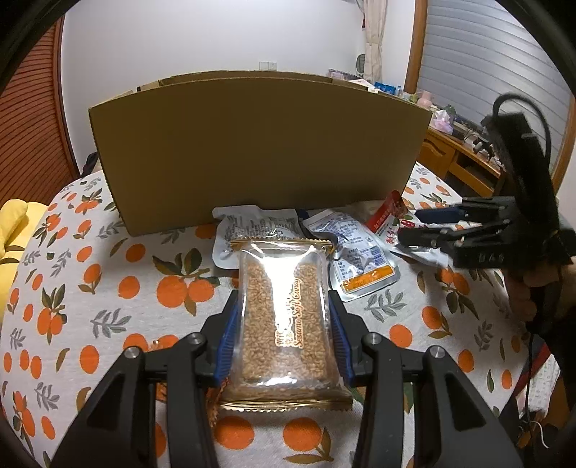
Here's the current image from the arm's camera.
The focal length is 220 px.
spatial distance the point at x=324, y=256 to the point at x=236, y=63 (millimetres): 2038
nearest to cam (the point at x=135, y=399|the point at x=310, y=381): point at x=135, y=399
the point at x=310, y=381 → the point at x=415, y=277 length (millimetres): 135
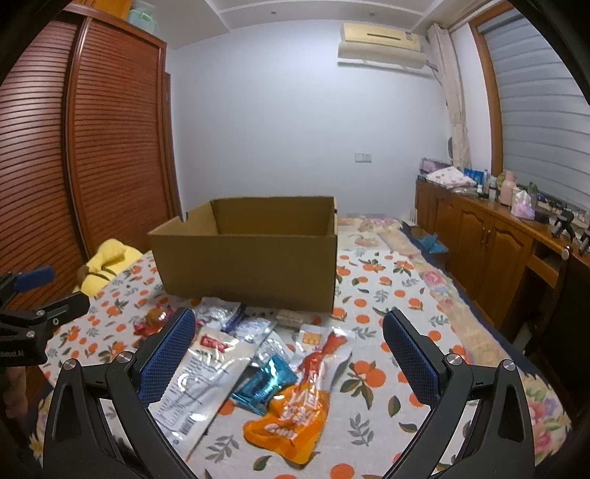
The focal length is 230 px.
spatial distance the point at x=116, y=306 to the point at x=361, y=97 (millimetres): 2289
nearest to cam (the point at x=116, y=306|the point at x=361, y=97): point at x=116, y=306
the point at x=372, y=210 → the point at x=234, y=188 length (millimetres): 1413
